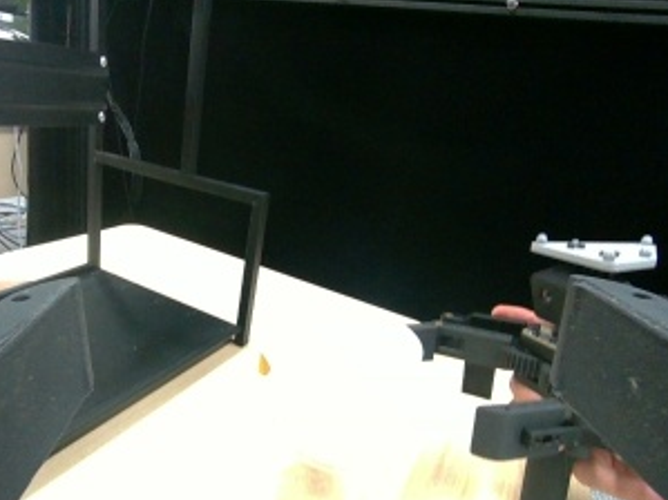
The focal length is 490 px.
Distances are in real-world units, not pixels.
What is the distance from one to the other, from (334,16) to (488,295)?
701 millimetres

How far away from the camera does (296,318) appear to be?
480 mm

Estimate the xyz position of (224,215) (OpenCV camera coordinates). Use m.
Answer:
(-0.281, -0.088, 1.217)

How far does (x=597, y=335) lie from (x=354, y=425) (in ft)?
0.91

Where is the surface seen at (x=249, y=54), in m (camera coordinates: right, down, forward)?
(-0.213, -0.485, 1.193)

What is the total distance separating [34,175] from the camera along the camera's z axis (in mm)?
1351

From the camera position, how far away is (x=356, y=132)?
1108 mm

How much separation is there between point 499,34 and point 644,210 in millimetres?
417

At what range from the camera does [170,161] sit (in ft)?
4.40

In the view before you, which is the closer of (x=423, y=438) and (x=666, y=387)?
(x=666, y=387)

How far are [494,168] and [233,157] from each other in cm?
63.2

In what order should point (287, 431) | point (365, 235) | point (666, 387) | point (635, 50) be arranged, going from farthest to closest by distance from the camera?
point (365, 235), point (635, 50), point (287, 431), point (666, 387)

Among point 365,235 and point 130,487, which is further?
point 365,235

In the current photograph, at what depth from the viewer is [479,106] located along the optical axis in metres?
0.99

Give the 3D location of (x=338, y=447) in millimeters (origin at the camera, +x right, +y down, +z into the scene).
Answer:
(2, 131, 321)

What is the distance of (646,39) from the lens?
34.30 inches

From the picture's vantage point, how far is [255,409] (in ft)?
1.12

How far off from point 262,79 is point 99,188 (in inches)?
31.84

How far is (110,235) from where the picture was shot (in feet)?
1.96

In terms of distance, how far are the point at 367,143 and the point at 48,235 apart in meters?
1.02

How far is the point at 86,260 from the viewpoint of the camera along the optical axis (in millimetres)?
519

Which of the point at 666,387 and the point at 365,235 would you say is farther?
the point at 365,235

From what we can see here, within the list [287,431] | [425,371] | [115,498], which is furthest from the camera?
[425,371]
